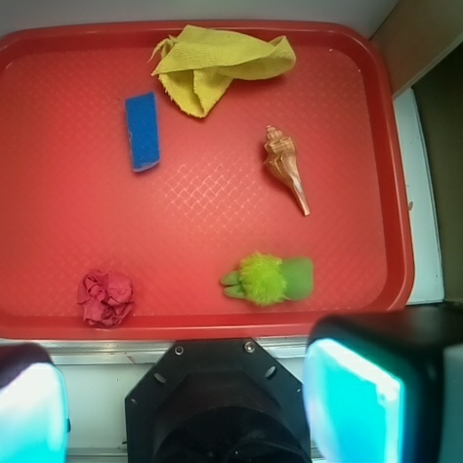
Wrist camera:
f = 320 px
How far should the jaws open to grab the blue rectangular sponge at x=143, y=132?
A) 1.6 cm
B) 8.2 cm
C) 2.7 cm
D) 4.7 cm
C)
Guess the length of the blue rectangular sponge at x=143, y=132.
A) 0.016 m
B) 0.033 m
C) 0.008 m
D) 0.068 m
D)
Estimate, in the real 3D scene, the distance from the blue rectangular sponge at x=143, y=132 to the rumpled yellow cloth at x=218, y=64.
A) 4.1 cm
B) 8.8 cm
B)
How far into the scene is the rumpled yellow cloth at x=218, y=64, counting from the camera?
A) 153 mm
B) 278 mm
B)
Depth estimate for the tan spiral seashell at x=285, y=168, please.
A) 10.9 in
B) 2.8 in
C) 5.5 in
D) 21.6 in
A)
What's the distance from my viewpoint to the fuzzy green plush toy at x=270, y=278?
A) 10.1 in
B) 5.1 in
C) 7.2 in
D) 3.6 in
A)
